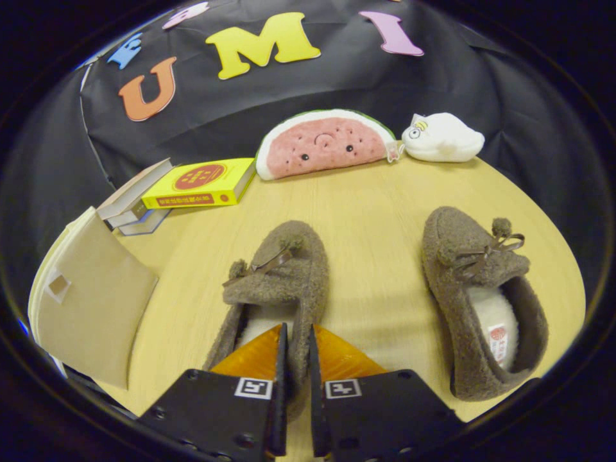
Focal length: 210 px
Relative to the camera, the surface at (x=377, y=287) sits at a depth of 7.9 inches.
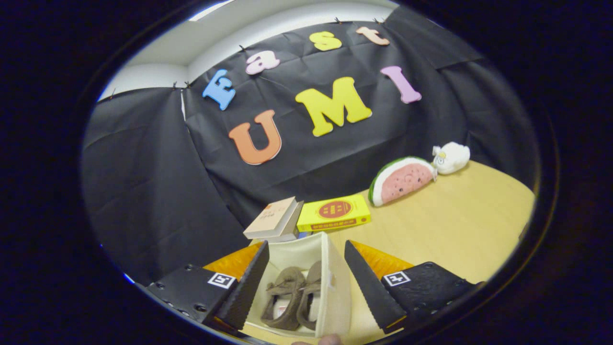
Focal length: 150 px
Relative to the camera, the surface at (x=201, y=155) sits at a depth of 35.1 inches.
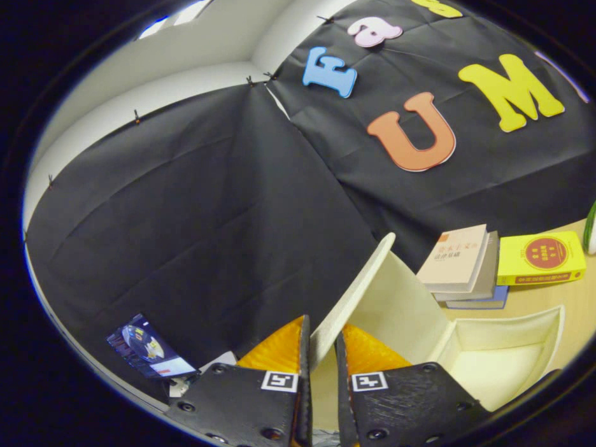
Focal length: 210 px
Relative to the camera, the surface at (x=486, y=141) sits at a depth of 16.3 inches.
